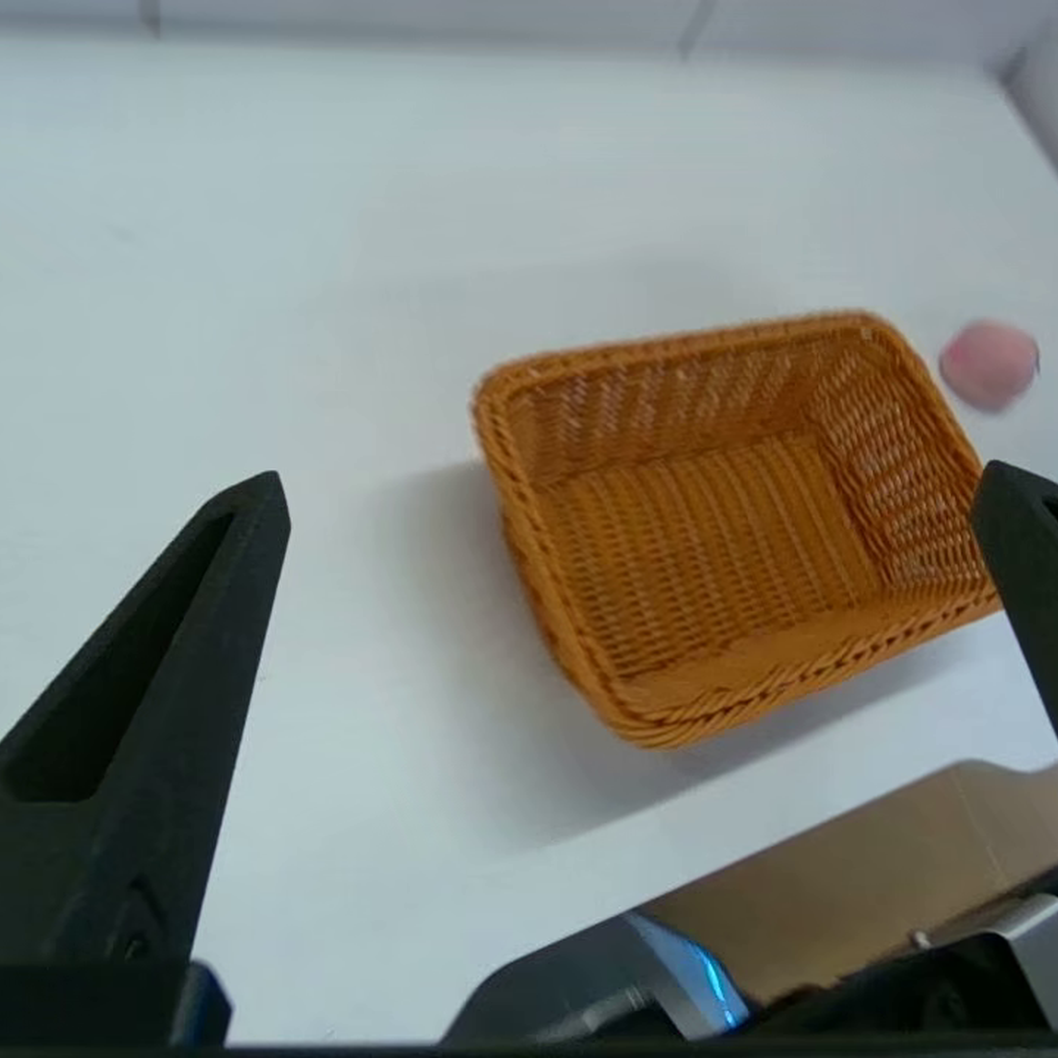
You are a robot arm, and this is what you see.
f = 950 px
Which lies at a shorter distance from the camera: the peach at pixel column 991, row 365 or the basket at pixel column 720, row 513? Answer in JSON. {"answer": "basket"}
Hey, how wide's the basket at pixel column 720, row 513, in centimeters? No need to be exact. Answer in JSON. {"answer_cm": 20}
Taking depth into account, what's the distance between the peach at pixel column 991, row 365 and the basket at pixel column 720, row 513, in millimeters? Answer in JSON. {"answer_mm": 279}
